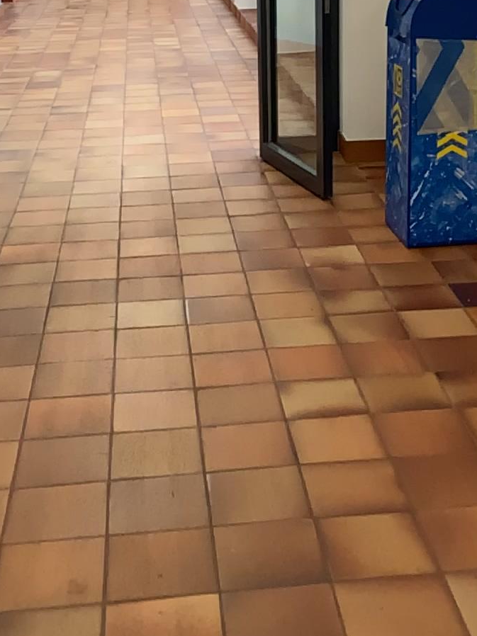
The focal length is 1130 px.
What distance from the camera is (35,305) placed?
4083mm

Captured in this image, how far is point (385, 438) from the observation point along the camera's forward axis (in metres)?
3.14

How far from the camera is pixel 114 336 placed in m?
3.82

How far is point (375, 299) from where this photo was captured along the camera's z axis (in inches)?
162

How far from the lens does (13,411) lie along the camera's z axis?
3343mm

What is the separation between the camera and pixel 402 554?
2.63 meters

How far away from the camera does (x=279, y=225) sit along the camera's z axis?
4891 mm

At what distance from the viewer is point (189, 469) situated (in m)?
3.02

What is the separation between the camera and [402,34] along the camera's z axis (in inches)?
177
